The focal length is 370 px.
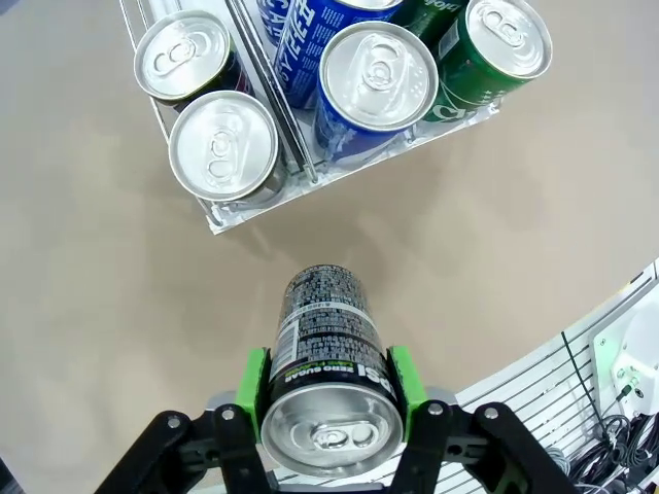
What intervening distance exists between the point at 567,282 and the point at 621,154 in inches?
6.30

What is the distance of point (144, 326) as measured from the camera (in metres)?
0.290

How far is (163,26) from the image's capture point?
153 mm

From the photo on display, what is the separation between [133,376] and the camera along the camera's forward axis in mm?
293

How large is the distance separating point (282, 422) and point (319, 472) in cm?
2.8

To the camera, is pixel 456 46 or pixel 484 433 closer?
pixel 484 433

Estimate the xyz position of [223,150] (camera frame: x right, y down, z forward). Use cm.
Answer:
(-4.9, -4.5, 16.1)

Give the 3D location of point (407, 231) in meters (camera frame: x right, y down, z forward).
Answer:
(0.062, -0.016, 0.298)

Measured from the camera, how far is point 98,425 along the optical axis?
29.5 cm

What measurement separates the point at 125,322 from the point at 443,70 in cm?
31.3

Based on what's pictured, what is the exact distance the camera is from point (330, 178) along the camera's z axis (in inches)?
11.22

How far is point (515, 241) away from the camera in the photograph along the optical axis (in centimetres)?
30.5

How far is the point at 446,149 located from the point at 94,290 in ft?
1.088

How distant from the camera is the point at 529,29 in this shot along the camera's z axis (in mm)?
149

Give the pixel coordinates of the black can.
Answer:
[324,351]

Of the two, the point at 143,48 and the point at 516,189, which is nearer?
the point at 143,48

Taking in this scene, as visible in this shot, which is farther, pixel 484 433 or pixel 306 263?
pixel 306 263

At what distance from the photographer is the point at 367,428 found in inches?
4.37
